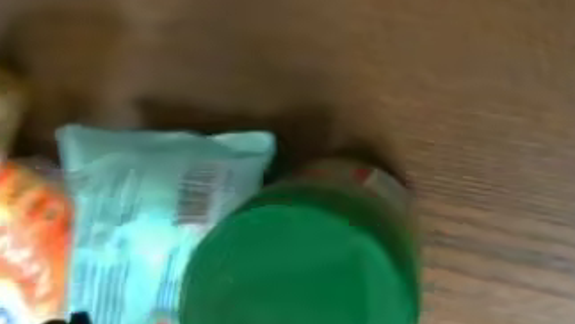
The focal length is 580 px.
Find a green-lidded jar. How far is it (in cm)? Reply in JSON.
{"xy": [299, 315], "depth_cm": 15.4}
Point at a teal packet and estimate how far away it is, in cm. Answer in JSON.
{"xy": [157, 182], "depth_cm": 21.1}
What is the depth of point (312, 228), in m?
0.151
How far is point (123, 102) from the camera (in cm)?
24.6
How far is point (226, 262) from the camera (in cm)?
15.6
